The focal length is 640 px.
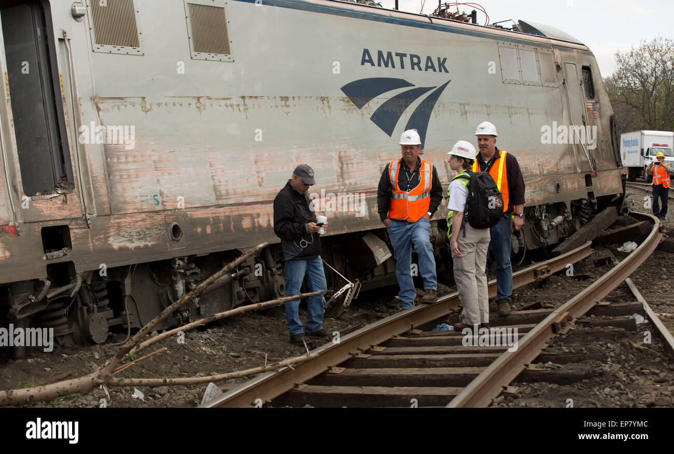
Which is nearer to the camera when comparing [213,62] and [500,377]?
[500,377]

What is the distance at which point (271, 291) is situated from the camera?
7.10 m

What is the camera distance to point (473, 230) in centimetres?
595

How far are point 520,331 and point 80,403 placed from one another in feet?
12.3

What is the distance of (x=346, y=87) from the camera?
300 inches

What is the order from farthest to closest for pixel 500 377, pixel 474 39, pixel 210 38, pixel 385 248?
pixel 474 39 → pixel 385 248 → pixel 210 38 → pixel 500 377

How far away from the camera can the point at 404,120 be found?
835 cm

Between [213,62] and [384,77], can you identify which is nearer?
[213,62]

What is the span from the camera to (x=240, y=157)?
6.49 m

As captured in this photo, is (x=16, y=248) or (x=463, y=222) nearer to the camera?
(x=16, y=248)

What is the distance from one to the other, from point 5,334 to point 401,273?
386 centimetres

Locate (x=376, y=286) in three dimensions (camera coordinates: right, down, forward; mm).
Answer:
(533, 812, 8680)

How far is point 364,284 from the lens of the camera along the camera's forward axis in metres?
8.51

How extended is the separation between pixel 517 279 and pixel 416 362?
12.6ft

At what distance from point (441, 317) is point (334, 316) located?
1.48 metres

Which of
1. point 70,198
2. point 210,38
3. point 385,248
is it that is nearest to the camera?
point 70,198

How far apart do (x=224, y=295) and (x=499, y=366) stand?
3294 mm

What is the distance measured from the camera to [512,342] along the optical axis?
5.39 m

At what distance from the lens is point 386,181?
22.8ft

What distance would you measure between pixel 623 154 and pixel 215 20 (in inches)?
1377

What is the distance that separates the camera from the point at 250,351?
6.16 metres

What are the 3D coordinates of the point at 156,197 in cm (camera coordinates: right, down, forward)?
(-165, -27, 582)

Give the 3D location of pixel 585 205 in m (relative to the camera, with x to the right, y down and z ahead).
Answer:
(4.89, -0.43, 12.56)
